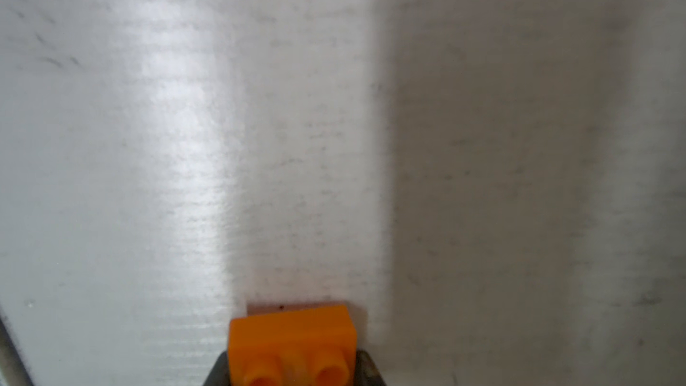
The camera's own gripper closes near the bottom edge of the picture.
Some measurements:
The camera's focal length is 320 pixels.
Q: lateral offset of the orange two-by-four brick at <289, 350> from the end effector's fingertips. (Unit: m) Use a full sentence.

To line the gripper up with the orange two-by-four brick at <289, 350>, it needs to move 0.002 m left.

